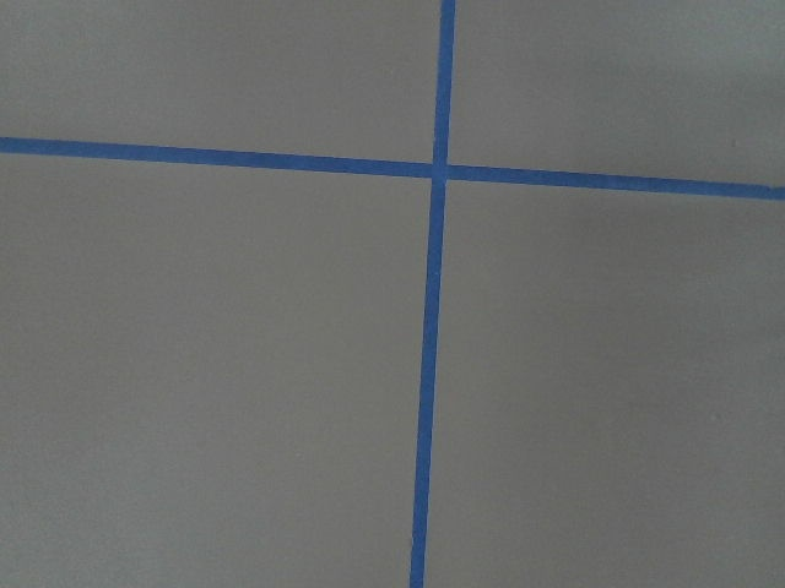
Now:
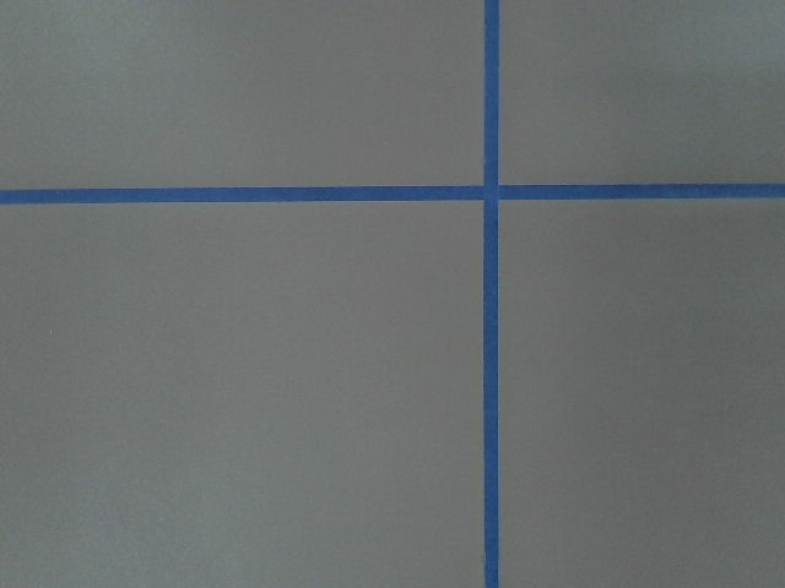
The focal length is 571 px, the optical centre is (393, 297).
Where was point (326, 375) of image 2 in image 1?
[259, 350]
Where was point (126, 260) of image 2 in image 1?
[46, 217]
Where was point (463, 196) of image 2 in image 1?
[410, 173]
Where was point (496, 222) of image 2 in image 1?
[442, 201]
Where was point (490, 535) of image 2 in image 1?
[420, 520]
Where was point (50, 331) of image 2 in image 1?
out of view
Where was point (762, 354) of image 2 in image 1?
[692, 347]
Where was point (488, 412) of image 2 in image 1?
[425, 394]
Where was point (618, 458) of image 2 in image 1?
[551, 445]
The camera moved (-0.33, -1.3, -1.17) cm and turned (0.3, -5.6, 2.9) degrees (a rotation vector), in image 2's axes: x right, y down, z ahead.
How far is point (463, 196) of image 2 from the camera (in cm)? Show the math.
Match in image 1: (410, 173)
Lens distortion: small
Without the rotation = (410, 173) rotated by (-0.3, 5.6, -2.9) degrees = (460, 173)
Shift in y = 173 − 196 = -23 px
Pixels from centre = 173 − 297 = -124 px
Depth = (focal length × move down − pixels from centre × move ahead) / shift = (571 × (-1.3) − (-124) × (-1.17)) / (-23) = (-742.3 − 145.08) / (-23) = -887.38 / (-23) = 38.6 cm
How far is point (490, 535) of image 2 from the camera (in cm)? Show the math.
Match in image 1: (420, 520)
Lens distortion: small
Without the rotation = (420, 520) rotated by (-0.3, 5.6, -2.9) degrees = (488, 523)
Shift in y = 523 − 535 = -12 px
Pixels from centre = 523 − 297 = 226 px
Depth = (focal length × move down − pixels from centre × move ahead) / shift = (571 × (-1.3) − 226 × (-1.17)) / (-12) = (-742.3 − (-264.42)) / (-12) = -477.88 / (-12) = 39.8 cm
